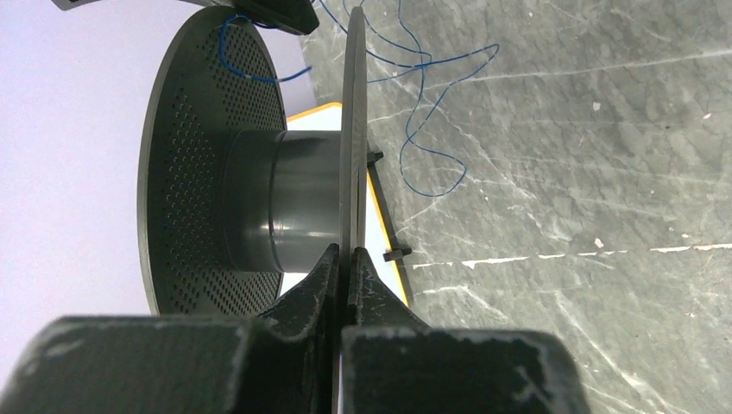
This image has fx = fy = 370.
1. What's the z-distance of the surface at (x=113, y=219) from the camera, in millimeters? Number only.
559
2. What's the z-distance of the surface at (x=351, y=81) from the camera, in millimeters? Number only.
127
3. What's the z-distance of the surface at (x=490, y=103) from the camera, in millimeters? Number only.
372
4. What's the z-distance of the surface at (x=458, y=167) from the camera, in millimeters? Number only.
433
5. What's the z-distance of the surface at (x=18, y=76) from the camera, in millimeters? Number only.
531
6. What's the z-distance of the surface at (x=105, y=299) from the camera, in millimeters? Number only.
542
